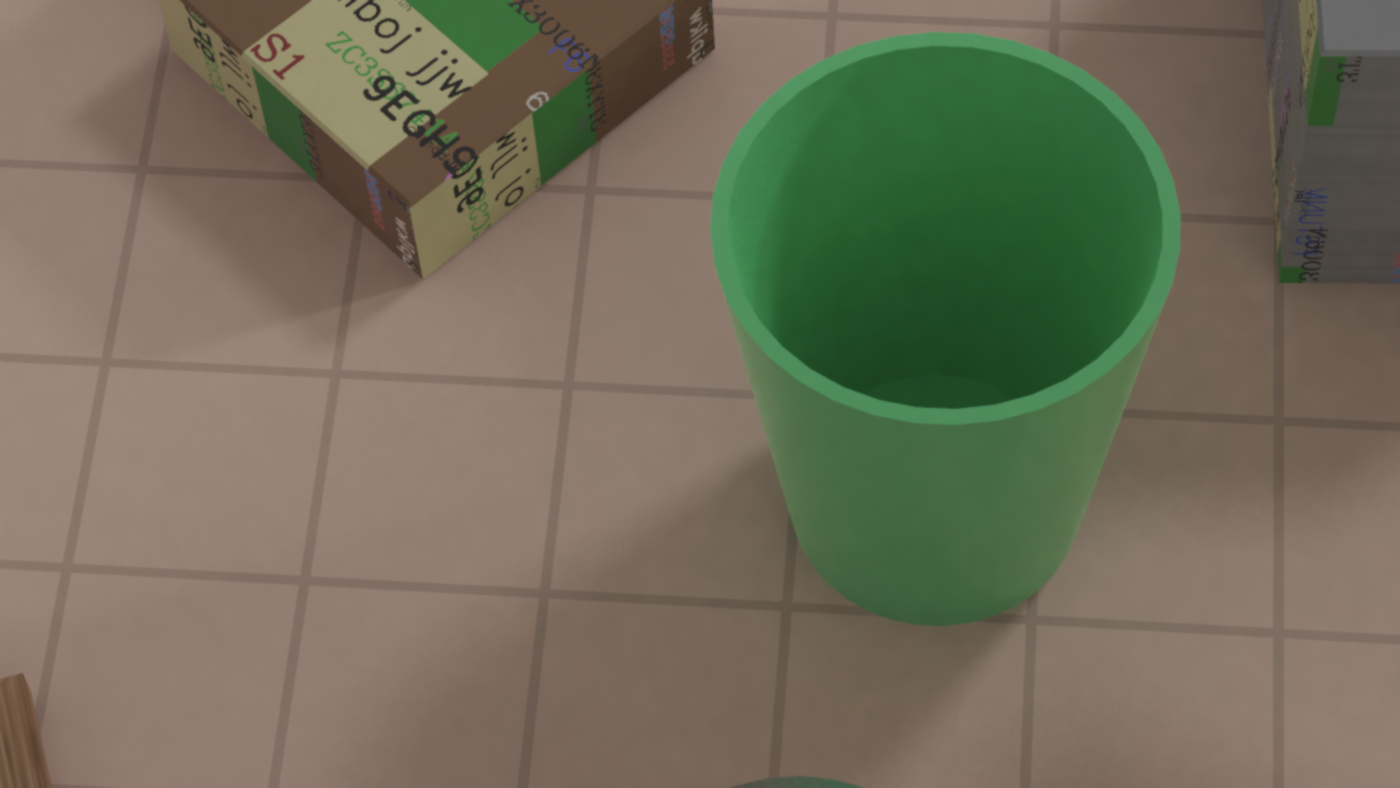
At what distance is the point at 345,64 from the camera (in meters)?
0.735

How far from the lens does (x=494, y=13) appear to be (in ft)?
2.427

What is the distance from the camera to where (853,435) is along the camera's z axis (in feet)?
2.041

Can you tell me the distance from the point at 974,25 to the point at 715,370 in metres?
0.098

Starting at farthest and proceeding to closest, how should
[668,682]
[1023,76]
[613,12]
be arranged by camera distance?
[613,12], [668,682], [1023,76]

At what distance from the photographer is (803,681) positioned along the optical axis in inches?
27.24

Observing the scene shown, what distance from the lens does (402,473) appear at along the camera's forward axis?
28.26 inches

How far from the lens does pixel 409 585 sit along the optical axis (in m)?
0.705

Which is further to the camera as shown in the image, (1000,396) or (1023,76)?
(1000,396)

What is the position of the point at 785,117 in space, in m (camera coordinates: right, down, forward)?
(0.015, -0.048, 0.645)

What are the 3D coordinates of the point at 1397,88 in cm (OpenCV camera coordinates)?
(12.6, -5.5, 67.4)

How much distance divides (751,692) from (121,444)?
0.440 feet

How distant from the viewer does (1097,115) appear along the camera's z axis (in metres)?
0.644

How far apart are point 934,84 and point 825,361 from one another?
69 millimetres

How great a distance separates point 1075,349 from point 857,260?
1.71 inches

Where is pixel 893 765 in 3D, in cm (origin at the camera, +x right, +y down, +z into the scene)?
(3.5, 6.8, 68.2)

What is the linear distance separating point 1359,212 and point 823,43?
12.1 cm

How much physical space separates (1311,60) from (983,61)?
0.069 metres

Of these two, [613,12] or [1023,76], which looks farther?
[613,12]

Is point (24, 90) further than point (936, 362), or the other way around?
point (24, 90)

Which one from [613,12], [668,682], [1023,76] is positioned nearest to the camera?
[1023,76]

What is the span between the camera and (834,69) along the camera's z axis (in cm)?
64.6

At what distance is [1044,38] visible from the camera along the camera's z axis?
0.765 m
